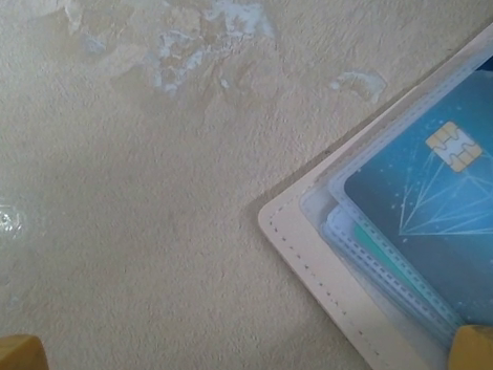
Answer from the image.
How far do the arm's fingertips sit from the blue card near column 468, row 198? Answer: 2.5 in
